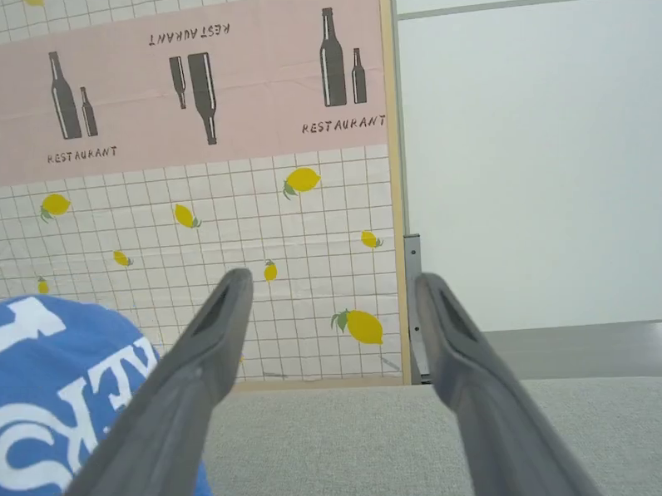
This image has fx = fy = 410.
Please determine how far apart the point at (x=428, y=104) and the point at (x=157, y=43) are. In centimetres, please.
My estimate is 61.5cm.
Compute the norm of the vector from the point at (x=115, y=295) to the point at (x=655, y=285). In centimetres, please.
Just about 135.4cm.
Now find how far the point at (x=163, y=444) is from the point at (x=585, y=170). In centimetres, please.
It's about 114.5cm.
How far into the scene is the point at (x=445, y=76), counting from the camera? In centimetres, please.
Looks like 96.0cm.
